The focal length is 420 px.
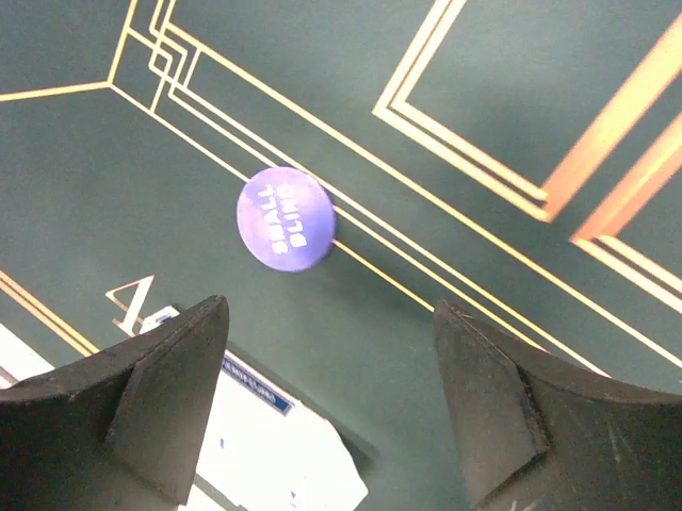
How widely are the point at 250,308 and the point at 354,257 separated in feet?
0.205

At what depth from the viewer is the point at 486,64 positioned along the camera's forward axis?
15.1 centimetres

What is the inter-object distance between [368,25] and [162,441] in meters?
0.155

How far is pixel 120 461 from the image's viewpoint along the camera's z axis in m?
0.075

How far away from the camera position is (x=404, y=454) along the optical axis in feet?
0.675

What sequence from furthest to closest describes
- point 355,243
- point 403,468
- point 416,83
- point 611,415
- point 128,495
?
1. point 403,468
2. point 355,243
3. point 416,83
4. point 128,495
5. point 611,415

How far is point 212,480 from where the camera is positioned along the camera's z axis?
0.227m

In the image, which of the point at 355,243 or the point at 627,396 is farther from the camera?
the point at 355,243

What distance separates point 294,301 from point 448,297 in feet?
0.236

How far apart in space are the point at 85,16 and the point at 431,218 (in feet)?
0.619

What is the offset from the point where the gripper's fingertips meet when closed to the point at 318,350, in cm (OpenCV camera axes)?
(-0.7, 2.9, 5.6)

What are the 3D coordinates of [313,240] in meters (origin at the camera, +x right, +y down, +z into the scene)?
(-0.011, -0.006, 0.188)

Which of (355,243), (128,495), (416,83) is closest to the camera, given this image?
(128,495)

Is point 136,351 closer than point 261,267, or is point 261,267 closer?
point 136,351

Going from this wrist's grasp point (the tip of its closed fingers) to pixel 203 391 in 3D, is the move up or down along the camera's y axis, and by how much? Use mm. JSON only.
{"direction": "down", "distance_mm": 20}

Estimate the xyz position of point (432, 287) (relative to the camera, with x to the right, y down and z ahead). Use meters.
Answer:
(0.040, 0.015, 0.179)

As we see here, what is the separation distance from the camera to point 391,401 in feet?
0.657

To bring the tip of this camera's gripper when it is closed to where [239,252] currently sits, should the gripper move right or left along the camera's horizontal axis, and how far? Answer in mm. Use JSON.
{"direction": "left", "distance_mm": 46}

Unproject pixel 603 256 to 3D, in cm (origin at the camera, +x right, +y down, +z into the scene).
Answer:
(9.9, 0.1, 15.6)

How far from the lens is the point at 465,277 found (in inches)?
6.84

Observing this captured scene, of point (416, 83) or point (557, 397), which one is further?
point (416, 83)

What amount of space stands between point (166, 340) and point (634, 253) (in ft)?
0.524

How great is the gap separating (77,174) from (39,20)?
0.075 m

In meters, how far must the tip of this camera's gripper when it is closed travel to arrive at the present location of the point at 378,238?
0.045

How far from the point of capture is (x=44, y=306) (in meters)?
0.262

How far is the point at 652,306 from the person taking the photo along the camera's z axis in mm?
155

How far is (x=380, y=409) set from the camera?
0.203 m
